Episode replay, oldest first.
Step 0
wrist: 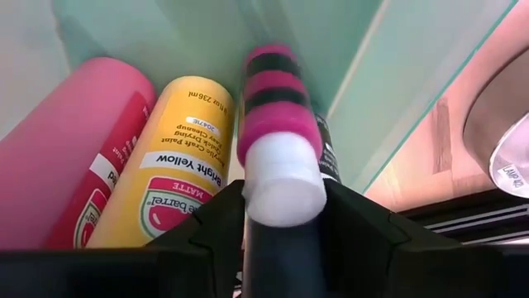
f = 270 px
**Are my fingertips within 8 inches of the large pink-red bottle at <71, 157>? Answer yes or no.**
Yes.

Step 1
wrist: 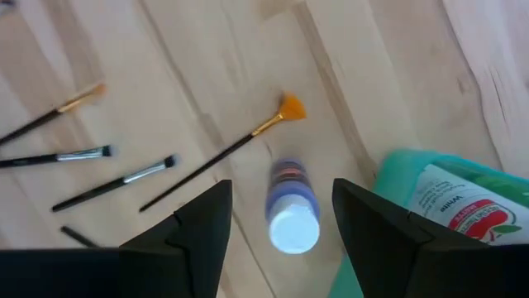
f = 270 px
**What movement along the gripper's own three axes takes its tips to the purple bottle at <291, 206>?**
Using the gripper's own axes, the move from the fingertips to the purple bottle at <291, 206> is 0.1 inches to the right, 0.9 inches down and 1.0 inches forward.

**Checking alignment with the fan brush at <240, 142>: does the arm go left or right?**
With the gripper as reference, the fan brush at <240, 142> sits to the left.

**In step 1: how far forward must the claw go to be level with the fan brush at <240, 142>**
Only counting the approach direction, the fan brush at <240, 142> is forward of the fingertip plane by 4.8 inches.

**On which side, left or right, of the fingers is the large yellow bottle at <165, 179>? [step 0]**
Relative to the gripper, the large yellow bottle at <165, 179> is on the left.

